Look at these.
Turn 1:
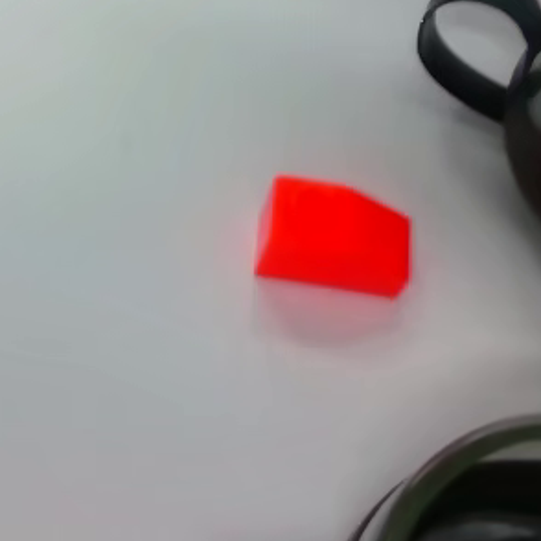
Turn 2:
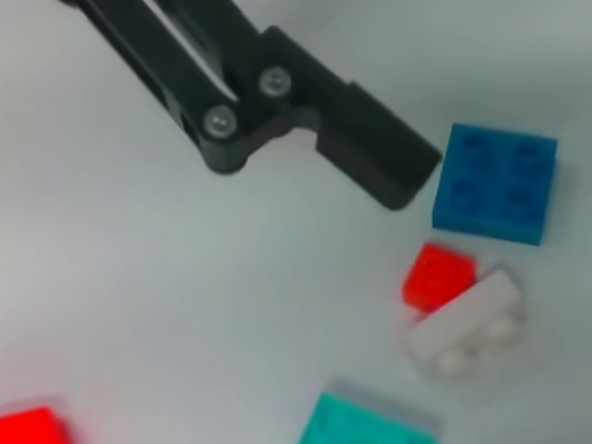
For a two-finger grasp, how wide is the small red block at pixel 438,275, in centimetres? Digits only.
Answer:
1.5
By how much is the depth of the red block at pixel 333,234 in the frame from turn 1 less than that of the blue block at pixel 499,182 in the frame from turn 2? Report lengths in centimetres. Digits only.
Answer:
3.8
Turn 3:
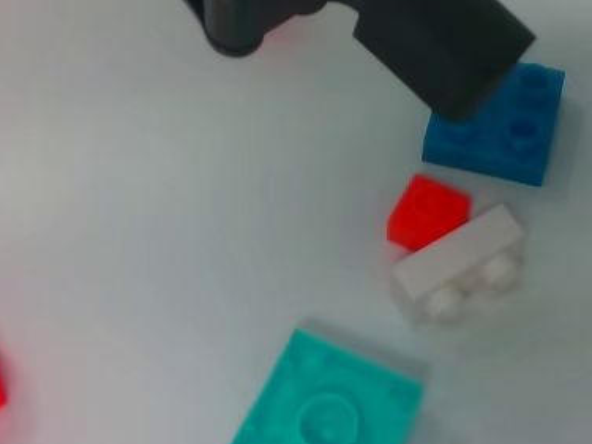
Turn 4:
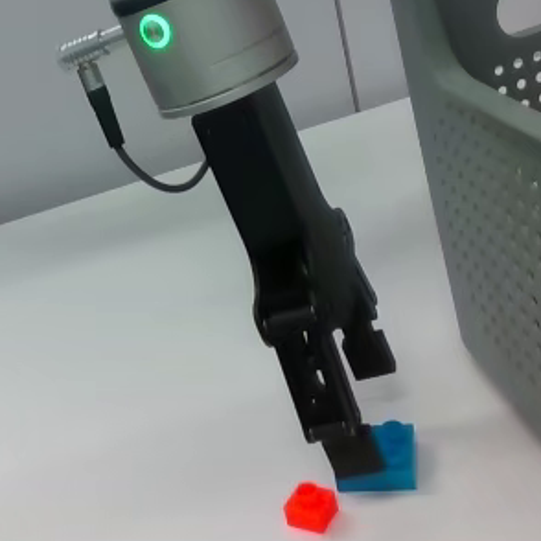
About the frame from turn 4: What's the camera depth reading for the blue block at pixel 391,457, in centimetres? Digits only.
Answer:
45.3
